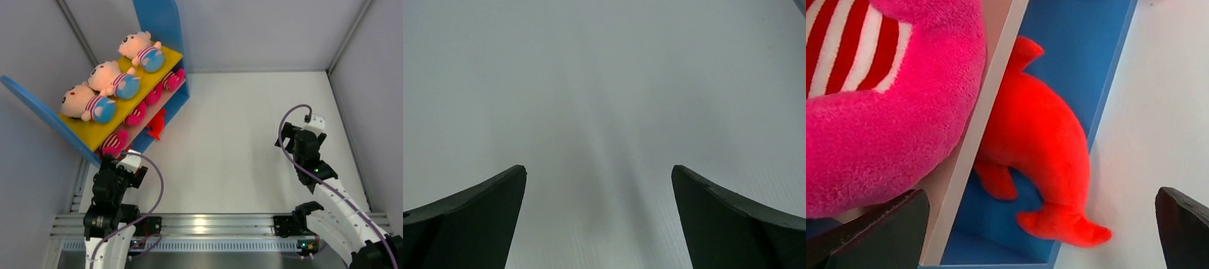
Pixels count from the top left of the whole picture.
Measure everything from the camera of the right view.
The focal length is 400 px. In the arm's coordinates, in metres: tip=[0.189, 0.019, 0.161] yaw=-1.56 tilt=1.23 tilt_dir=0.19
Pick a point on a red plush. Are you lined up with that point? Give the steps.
Red plush: pixel (1033, 142)
Going straight down, the gripper lands at: (1141, 235)
Error right in the image ≈ -0.048 m
Error up in the image ≈ 0.056 m
Image right, in the arm's axes = (cos(yaw), sin(yaw)) = (cos(-1.56), sin(-1.56)) = (0.011, -1.000)
Image up, in the arm's axes = (-sin(yaw), cos(yaw)) = (1.000, 0.011)
Move = error right × image right + error up × image up = -0.048 × (0.011, -1.000) + 0.056 × (1.000, 0.011) = (0.055, 0.049) m
Target = tip + move = (0.189, 0.019) + (0.055, 0.049) = (0.244, 0.068) m
Length of the move = √(0.055² + 0.049²) = 0.074 m
Lined up (within 0.02 m)? 0.074 ≥ 0.02, so no
